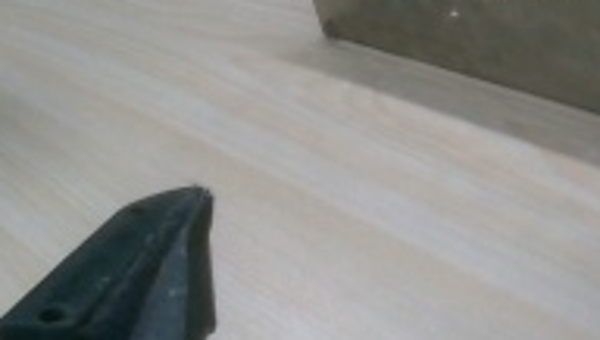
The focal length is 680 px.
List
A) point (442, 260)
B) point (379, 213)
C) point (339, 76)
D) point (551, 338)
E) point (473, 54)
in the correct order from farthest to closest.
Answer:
point (339, 76)
point (473, 54)
point (379, 213)
point (442, 260)
point (551, 338)

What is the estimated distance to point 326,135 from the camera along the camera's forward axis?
11.34 inches

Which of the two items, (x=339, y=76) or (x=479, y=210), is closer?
(x=479, y=210)

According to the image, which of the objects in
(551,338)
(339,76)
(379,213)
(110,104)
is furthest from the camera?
(110,104)

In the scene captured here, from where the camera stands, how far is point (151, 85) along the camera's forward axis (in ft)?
1.187

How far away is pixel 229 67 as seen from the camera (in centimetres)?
35.4

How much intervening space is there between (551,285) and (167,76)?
23.5 centimetres

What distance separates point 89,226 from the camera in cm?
28.9

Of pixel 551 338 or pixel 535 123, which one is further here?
pixel 535 123

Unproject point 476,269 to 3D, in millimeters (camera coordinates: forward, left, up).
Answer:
(213, -57, -32)

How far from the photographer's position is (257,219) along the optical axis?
26.2 cm

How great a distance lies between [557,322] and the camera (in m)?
0.189

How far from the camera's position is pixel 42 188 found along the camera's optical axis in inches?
12.58

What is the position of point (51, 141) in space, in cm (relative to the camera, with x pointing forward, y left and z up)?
(34.7, 11.8, 1.3)

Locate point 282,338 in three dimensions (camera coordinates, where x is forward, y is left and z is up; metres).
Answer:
(0.216, 0.005, -0.053)

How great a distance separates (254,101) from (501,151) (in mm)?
124

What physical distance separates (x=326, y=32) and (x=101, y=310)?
0.949 ft

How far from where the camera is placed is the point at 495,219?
22.6 centimetres

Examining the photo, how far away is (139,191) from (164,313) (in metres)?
0.219

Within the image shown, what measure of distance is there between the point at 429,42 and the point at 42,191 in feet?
0.598

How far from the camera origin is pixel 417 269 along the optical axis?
22.0 cm

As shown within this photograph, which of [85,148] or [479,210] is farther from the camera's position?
[85,148]

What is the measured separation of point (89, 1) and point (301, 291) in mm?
319
